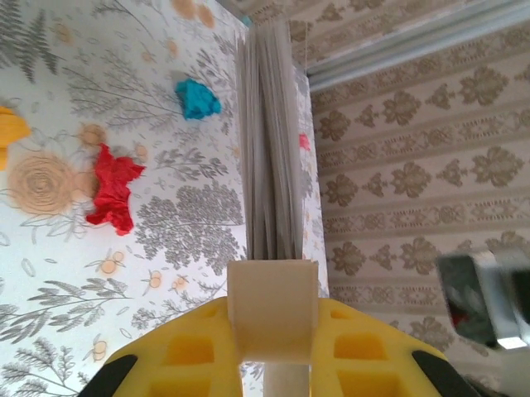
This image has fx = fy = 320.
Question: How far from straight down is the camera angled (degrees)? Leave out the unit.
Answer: 57

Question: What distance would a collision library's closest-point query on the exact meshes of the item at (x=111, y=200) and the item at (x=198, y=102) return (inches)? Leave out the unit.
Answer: 4

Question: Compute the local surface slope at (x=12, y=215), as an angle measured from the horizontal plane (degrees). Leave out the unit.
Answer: 0

